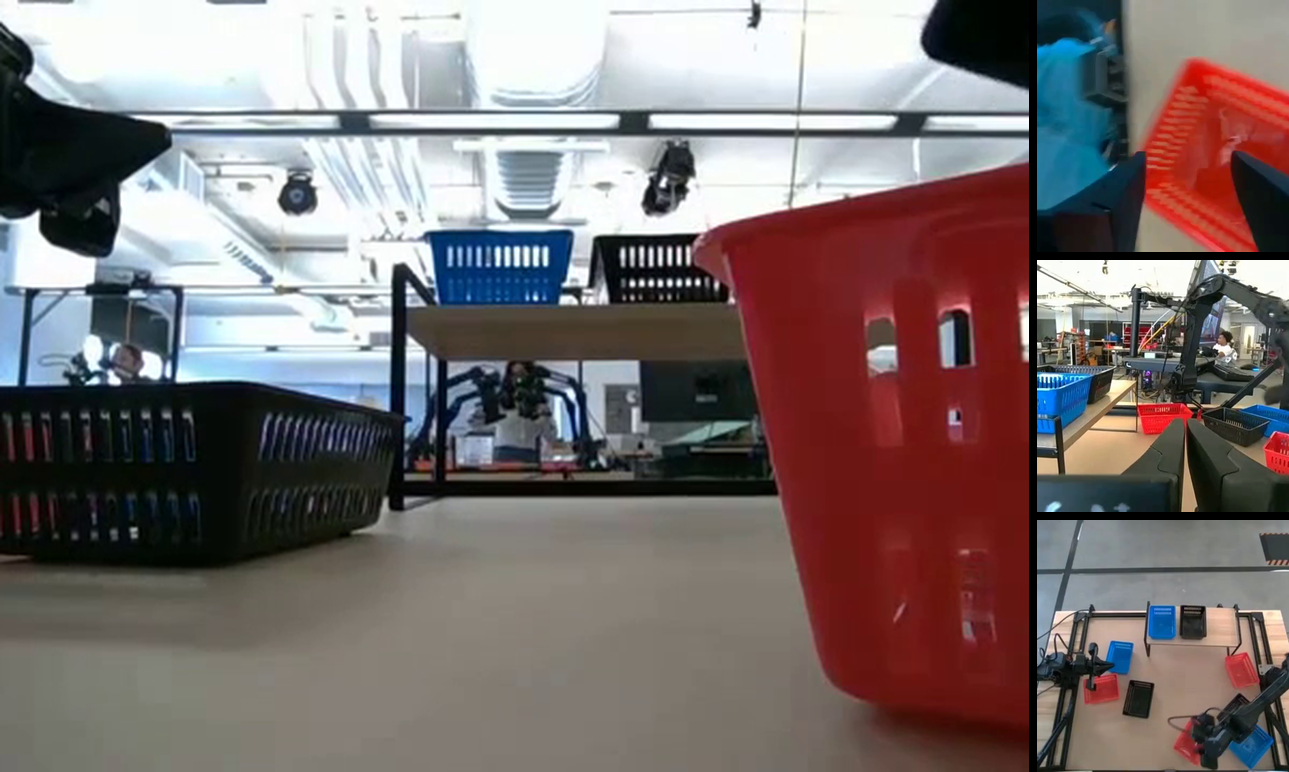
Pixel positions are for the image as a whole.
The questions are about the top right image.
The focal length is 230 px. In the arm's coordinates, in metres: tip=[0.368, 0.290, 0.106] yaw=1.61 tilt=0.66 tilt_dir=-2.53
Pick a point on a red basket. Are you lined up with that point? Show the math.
Red basket: at (1279, 148)
Going straight down, the gripper lands at: (1233, 166)
Error right in the picture ~ 0.042 m
Error up in the picture ~ 0.016 m
Picture right, in the arm's axes = (cos(yaw), sin(yaw)) = (cos(1.61), sin(1.61)) = (-0.039, 0.999)
Picture up, in the arm's axes = (-sin(yaw), cos(yaw)) = (-0.999, -0.039)
Move = error right * picture right + error up * picture up = 0.042 * (-0.039, 0.999) + 0.016 * (-0.999, -0.039) = (-0.018, 0.041) m
New position = tip + move = (0.368, 0.290) + (-0.018, 0.041) = (0.350, 0.331) m
Length of the move = sqrt((-0.018)**2 + 0.041**2) = 0.045 m
Lined up (within 0.02 m)? 0.045 >= 0.02, so no
